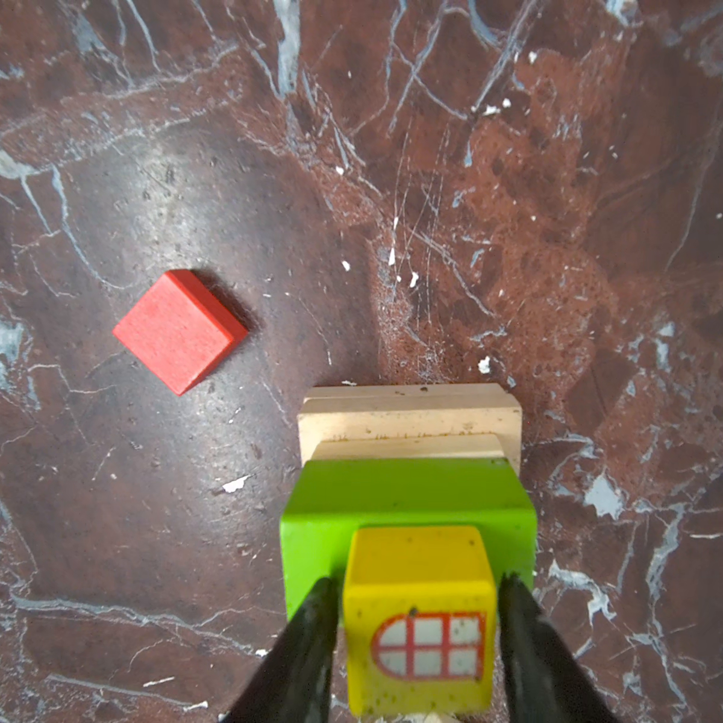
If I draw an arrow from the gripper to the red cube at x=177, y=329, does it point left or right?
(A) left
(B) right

A

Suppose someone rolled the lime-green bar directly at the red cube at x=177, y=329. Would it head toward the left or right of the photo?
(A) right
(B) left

B

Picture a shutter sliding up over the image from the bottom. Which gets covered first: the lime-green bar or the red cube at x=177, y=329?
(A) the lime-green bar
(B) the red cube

A

